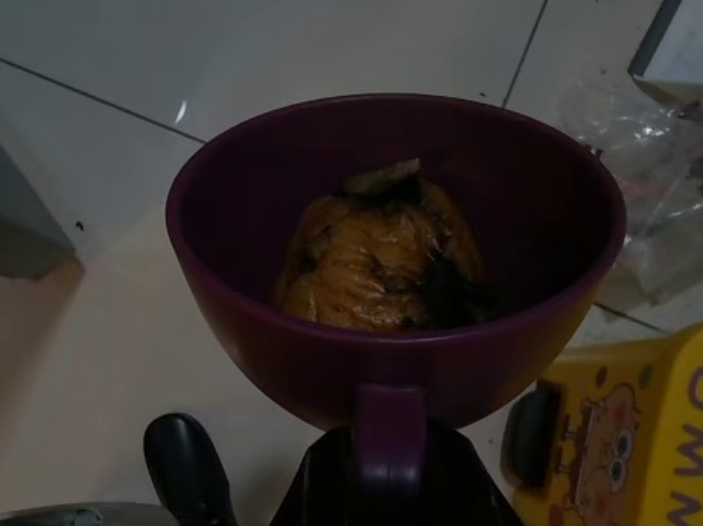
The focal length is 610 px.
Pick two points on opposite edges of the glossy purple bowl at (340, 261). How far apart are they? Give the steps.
Real size ≈ 7.5 cm
Opposite edges: (182, 263), (616, 258)
Apparent size = √((616 − 182)² + (263 − 258)²) = 434 px
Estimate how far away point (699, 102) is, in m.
0.554
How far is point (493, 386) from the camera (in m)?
0.108
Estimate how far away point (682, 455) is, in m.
0.327
